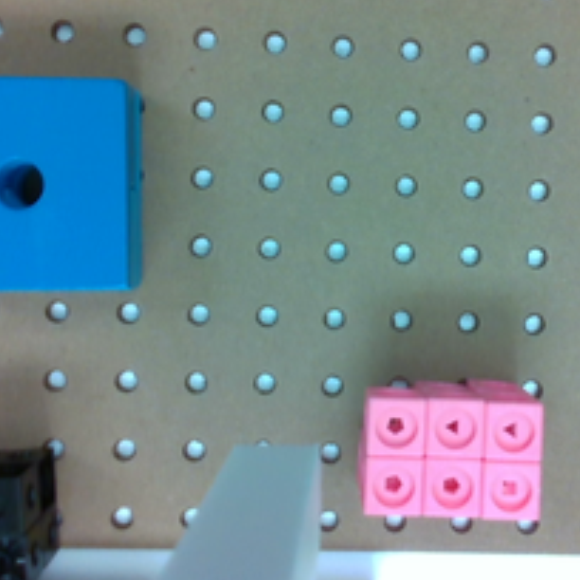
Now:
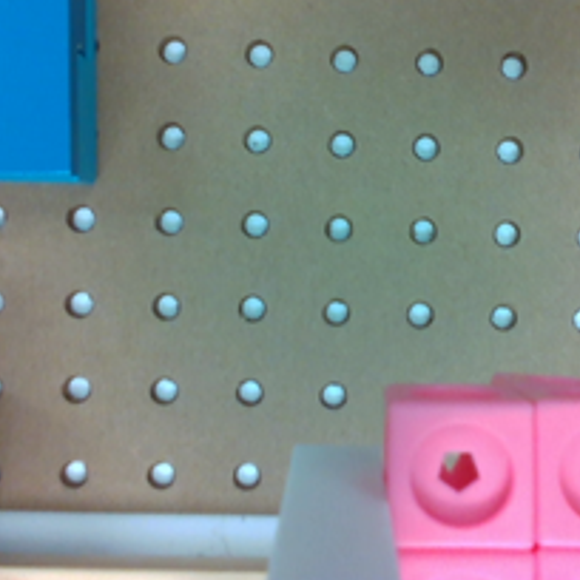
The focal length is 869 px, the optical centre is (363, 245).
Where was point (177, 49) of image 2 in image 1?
[205, 176]
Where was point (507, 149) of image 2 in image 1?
[468, 253]
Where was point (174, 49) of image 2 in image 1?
[203, 176]
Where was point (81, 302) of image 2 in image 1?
[127, 379]
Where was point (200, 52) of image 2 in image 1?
[223, 179]
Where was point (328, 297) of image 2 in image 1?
[325, 373]
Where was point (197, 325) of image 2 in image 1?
[221, 397]
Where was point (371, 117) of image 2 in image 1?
[359, 230]
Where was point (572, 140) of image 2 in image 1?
[520, 247]
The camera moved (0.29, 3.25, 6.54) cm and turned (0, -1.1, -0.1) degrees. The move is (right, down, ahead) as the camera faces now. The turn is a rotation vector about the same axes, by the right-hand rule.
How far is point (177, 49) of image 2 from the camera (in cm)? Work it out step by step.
Same point in image 1: (205, 176)
Lens distortion: small
Without the rotation = (205, 176) rotated by (0, 1.1, 0.1) degrees = (222, 176)
Parallax in y = 176 - 49 = 127 px
Pixels from centre = 176 - 245 = -69 px
Depth = (focal length * move down - pixels from centre * move ahead) / parallax = (869 * 3.25 - (-69) * 6.54) / 127 = (2824.25 - (-451.26)) / 127 = 3275.51 / 127 = 25.8 cm
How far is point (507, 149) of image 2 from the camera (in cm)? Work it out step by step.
Same point in image 1: (468, 253)
Lens distortion: small
Without the rotation = (468, 253) rotated by (0, 1.1, 0.1) degrees = (485, 253)
Parallax in y = 253 - 149 = 104 px
Pixels from centre = 253 - 245 = 8 px
Depth = (focal length * move down - pixels from centre * move ahead) / parallax = (869 * 3.25 - 8 * 6.54) / 104 = (2824.25 - 52.32) / 104 = 2771.93 / 104 = 26.7 cm
